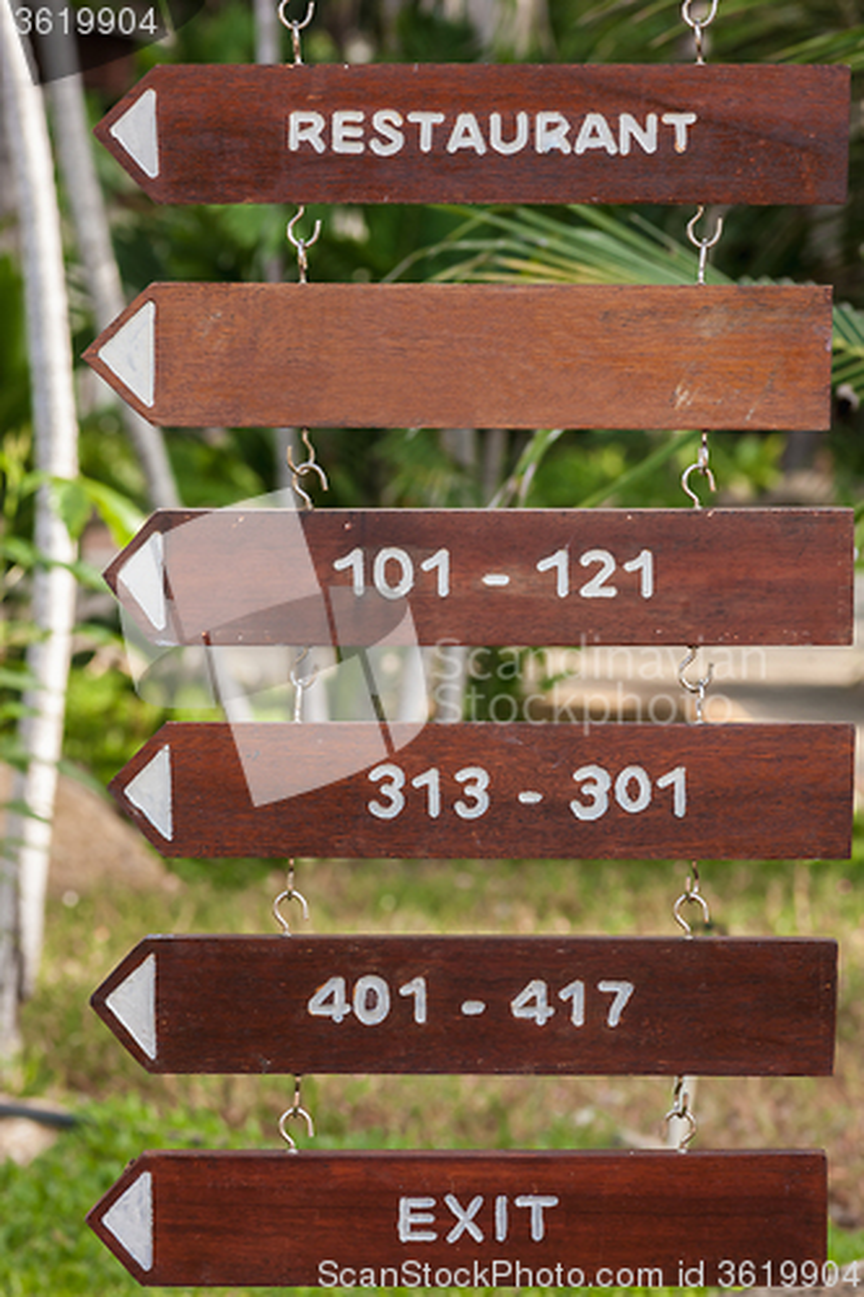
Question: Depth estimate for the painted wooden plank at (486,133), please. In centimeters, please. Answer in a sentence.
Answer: From the lens, the painted wooden plank at (486,133) is about 154.2 centimeters away.

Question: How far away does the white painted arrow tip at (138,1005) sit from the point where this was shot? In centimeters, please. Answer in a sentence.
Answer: The white painted arrow tip at (138,1005) sits 155.5 centimeters from the camera.

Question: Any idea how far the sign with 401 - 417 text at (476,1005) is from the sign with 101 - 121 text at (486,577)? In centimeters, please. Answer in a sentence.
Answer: The 3D distance between the sign with 401 - 417 text at (476,1005) and the sign with 101 - 121 text at (486,577) comes to 34.8 centimeters.

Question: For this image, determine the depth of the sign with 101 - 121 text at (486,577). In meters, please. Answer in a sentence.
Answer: The sign with 101 - 121 text at (486,577) lies at roughly 1.542 meters from the camera.

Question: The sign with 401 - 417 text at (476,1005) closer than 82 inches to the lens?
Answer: yes

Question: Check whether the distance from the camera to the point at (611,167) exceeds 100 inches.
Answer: no

